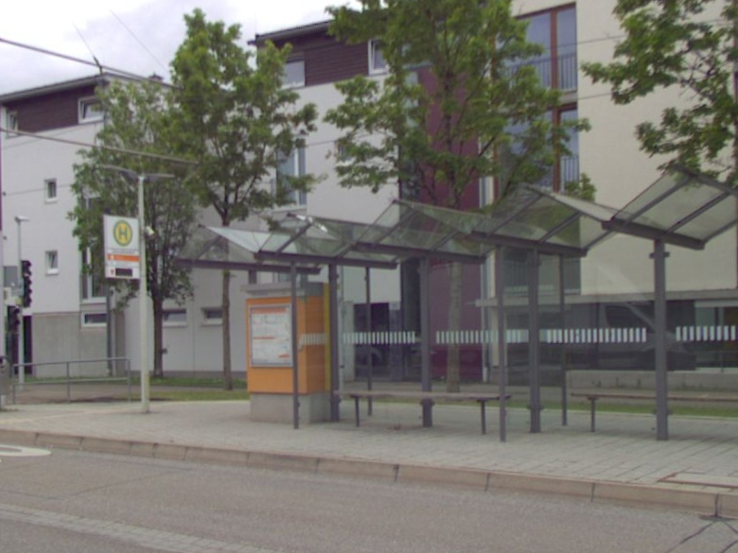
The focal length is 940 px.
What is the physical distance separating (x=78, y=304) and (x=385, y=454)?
87.0 ft

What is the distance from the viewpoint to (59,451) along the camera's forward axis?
40.5 ft

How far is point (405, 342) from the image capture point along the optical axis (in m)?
12.9

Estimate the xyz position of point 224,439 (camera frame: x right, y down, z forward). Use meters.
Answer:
(-1.88, 2.04, 11.97)

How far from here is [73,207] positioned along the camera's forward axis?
34750 millimetres

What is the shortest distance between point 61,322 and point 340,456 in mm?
26957

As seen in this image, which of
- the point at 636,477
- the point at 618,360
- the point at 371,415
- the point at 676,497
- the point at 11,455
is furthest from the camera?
the point at 618,360

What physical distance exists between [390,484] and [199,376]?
945 inches

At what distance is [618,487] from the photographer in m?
8.36

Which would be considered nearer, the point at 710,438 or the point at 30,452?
the point at 710,438

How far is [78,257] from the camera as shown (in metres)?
34.5

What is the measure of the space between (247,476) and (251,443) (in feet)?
5.15

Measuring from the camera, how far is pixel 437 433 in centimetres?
1212

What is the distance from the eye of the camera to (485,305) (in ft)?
86.9

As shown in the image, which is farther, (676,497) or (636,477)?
(636,477)

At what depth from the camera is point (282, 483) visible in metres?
9.51

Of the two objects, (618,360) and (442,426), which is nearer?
(442,426)

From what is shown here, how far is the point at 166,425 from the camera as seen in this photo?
45.4 ft

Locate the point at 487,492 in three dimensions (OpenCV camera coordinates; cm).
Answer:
(108, 196, 892)

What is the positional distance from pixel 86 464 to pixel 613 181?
60.8 ft

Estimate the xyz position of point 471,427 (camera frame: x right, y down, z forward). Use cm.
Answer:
(133, 196, 1276)

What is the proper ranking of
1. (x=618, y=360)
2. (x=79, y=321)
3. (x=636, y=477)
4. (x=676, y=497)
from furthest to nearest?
(x=79, y=321) > (x=618, y=360) > (x=636, y=477) > (x=676, y=497)

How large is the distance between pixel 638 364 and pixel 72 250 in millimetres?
20704
